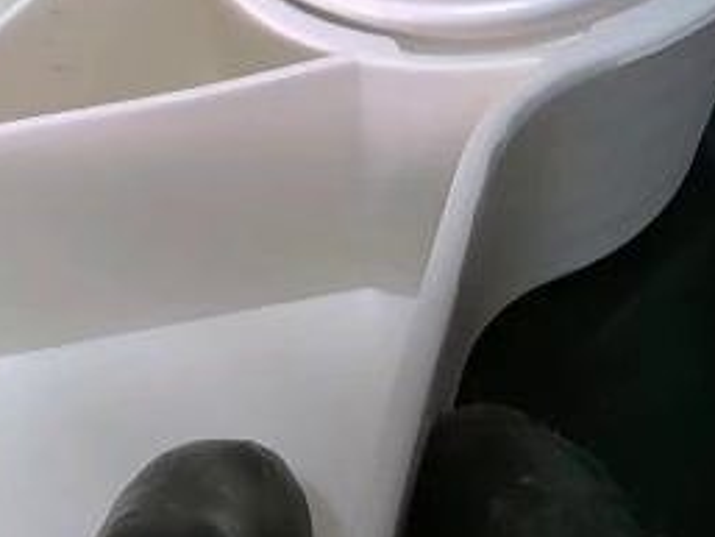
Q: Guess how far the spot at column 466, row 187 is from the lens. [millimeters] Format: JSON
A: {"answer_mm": 100}
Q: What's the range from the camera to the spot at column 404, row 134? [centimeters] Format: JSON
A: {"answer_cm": 11.8}
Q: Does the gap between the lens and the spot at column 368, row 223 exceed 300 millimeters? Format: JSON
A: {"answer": false}
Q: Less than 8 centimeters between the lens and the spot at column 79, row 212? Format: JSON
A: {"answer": false}
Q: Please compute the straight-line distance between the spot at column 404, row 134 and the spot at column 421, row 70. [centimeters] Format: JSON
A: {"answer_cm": 0.8}
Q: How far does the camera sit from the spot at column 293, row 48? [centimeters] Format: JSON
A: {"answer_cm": 11.9}
